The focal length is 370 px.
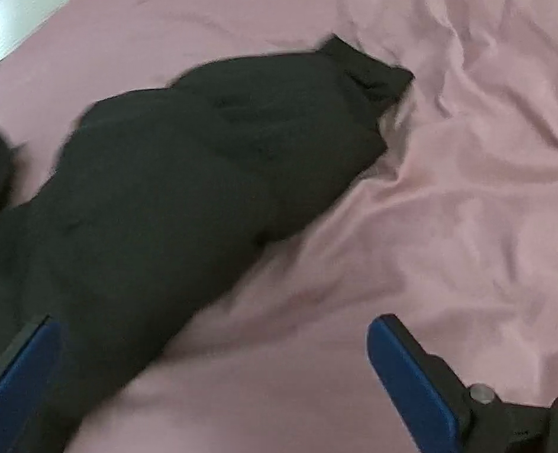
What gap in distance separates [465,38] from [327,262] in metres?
0.245

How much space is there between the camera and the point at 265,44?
0.357 metres

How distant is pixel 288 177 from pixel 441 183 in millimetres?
95

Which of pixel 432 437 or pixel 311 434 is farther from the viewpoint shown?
pixel 311 434

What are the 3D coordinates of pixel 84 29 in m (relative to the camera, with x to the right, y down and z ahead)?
(-0.396, -0.423, 0.617)

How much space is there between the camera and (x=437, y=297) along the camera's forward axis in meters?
0.185

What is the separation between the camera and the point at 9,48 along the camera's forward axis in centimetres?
99.7

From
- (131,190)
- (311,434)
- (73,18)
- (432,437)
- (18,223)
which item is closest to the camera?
(432,437)

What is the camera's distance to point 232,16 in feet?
1.353

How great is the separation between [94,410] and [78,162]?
0.177 meters

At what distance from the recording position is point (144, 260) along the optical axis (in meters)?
0.197

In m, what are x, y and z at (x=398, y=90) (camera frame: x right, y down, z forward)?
(0.091, -0.098, 0.249)

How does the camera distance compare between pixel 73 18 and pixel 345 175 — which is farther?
pixel 73 18

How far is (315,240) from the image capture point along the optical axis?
22.1 centimetres

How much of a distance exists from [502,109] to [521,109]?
0.067ft

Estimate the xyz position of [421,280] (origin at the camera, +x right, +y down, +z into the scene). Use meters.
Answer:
(0.080, 0.029, 0.192)

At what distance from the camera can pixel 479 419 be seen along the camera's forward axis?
0.064 meters

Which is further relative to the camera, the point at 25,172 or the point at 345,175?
the point at 25,172

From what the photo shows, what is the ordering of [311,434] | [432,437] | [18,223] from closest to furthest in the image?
[432,437] < [311,434] < [18,223]

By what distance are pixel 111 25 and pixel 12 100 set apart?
26.8 centimetres

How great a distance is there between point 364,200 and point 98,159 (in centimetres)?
17.7

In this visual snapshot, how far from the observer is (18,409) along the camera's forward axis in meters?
0.068

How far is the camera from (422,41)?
0.911 ft
